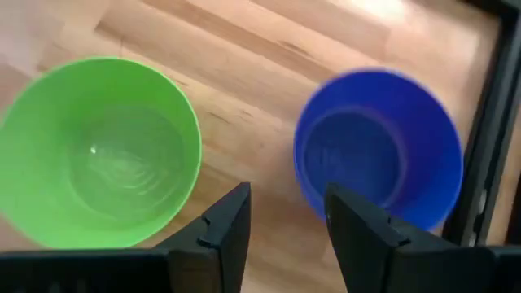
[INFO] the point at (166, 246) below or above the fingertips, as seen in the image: below
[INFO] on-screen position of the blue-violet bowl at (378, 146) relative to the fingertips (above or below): above
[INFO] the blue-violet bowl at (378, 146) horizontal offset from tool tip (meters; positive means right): 0.085
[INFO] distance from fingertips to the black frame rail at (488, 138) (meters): 0.230
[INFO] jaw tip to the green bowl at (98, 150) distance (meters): 0.165
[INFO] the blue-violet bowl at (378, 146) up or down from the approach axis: down
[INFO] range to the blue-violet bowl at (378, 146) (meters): 0.220
